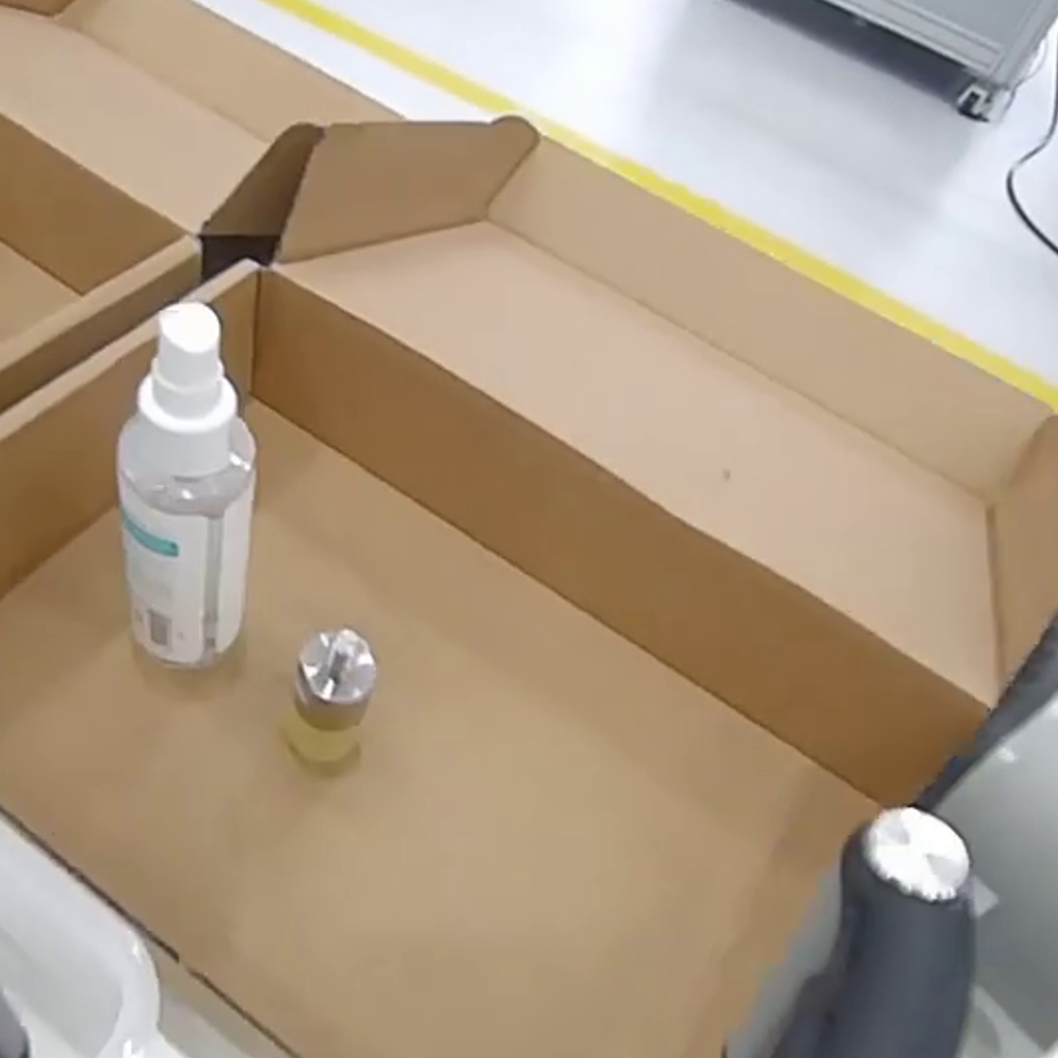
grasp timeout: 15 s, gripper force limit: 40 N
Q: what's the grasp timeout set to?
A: 15 s
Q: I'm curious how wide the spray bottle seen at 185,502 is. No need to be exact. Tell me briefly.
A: I'd put it at 4 cm.
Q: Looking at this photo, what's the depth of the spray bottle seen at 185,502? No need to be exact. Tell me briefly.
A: Around 27 cm.
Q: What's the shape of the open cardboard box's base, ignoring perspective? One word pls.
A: Rectangular
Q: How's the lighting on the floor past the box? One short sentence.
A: The floor is brightly lit and looks nearly white.
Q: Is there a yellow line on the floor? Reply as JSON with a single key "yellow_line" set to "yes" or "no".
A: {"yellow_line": "yes"}
